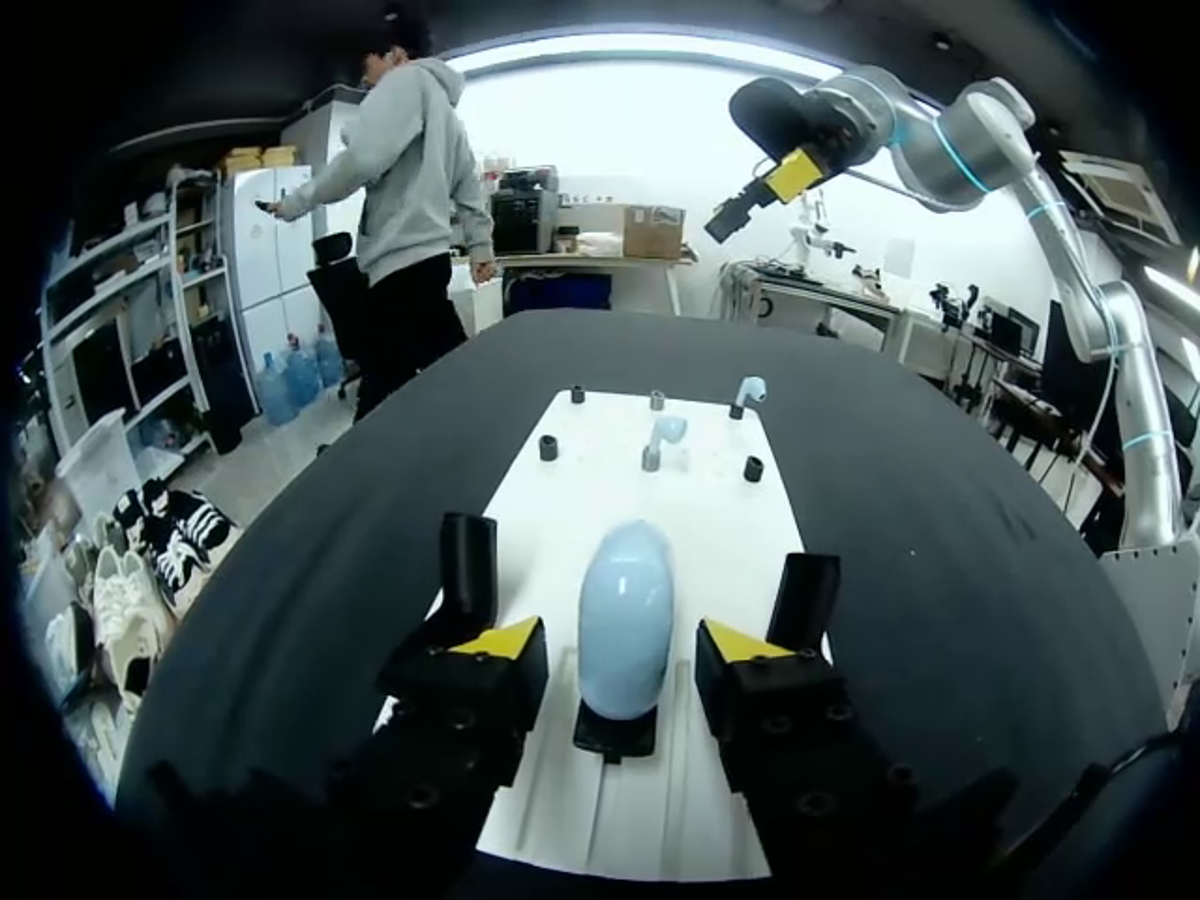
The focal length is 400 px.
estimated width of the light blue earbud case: 2.3 centimeters
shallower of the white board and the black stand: the black stand
